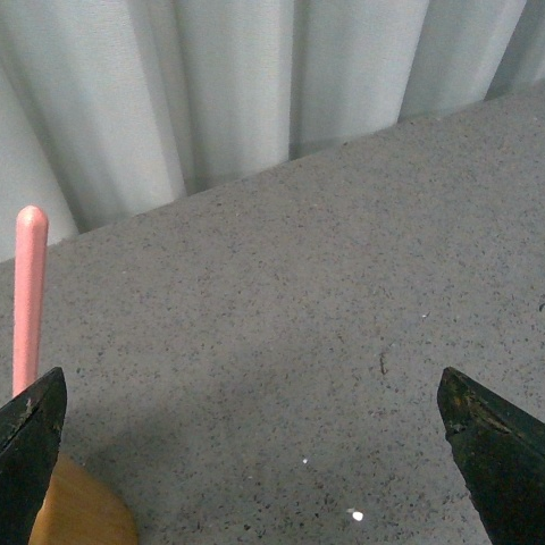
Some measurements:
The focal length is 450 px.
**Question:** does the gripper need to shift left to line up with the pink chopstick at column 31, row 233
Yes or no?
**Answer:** Yes.

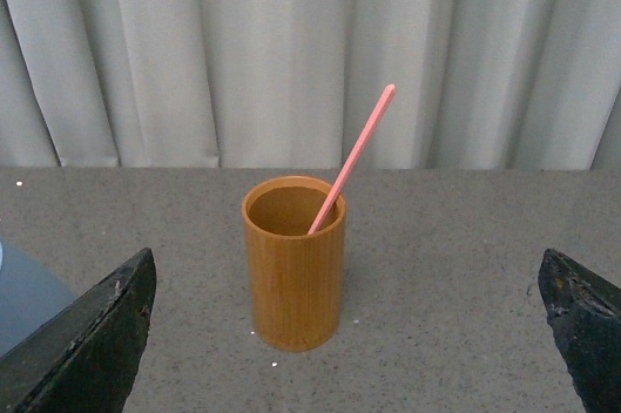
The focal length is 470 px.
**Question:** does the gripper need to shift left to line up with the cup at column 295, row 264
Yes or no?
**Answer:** Yes.

